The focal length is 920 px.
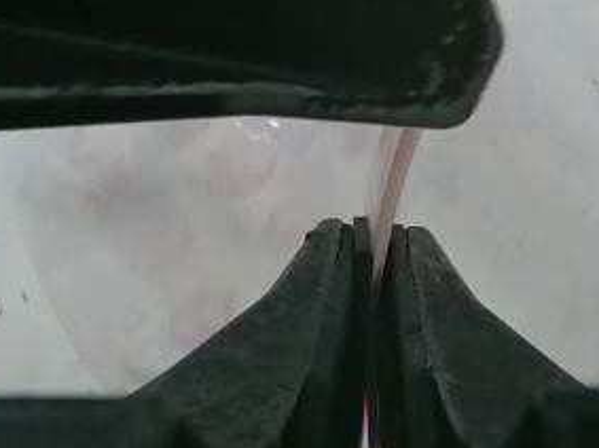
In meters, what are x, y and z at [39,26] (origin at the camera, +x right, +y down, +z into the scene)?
(-0.020, -0.016, 0.074)

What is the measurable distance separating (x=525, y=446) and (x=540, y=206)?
1.171 ft

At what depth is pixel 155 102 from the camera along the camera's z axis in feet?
0.261

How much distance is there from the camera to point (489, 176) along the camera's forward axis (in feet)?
1.289

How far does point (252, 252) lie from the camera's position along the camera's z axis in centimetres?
39.6

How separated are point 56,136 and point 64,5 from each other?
1.214 feet

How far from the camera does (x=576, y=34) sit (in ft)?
1.343

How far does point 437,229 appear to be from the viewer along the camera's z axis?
15.26 inches

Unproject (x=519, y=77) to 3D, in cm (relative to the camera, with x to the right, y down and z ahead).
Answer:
(10.0, -6.7, 40.7)

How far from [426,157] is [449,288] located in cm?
29.5

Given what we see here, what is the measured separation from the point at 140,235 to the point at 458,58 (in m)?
0.326

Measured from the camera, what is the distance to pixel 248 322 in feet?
0.330

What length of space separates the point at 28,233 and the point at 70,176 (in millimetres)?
31

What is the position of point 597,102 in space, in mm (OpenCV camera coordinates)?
(133, -54, 396)

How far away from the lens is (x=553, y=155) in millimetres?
391

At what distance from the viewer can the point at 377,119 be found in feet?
0.311

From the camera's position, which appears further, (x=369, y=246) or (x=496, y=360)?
(x=369, y=246)

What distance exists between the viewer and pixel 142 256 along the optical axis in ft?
1.326

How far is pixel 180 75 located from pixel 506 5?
1.210 feet
